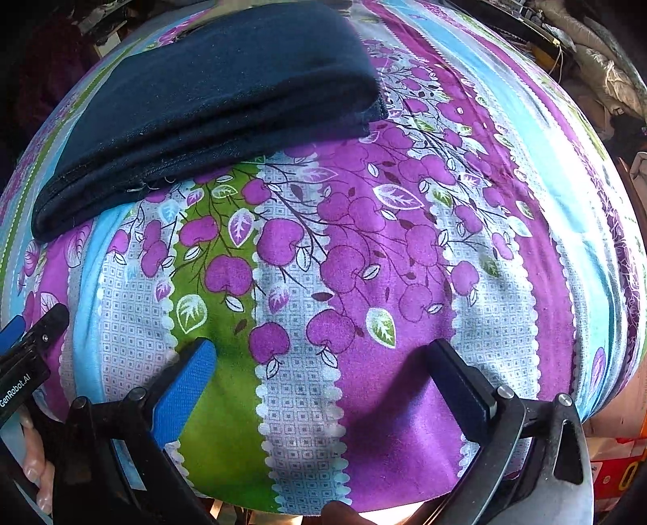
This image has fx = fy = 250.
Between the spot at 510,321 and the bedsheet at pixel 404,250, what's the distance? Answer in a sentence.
The direct distance between the spot at 510,321 and the bedsheet at pixel 404,250 works out to 0.073 m.
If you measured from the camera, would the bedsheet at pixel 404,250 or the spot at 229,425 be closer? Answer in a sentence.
Depth-wise, of the bedsheet at pixel 404,250 and the spot at 229,425, the nearer is the spot at 229,425.
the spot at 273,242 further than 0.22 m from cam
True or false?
false
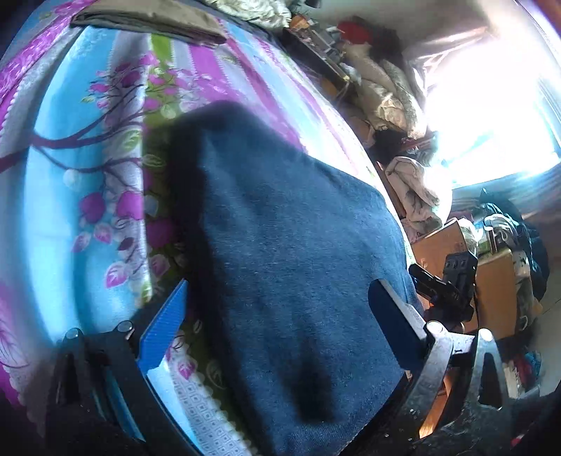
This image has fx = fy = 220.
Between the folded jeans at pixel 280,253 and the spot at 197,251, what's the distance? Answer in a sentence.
The direct distance between the folded jeans at pixel 280,253 and the spot at 197,251 works out to 0.054 m.
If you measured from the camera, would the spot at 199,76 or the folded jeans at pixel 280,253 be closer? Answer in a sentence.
Depth-wise, of the spot at 199,76 and the folded jeans at pixel 280,253, the nearer is the folded jeans at pixel 280,253.
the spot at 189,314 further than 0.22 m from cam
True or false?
false
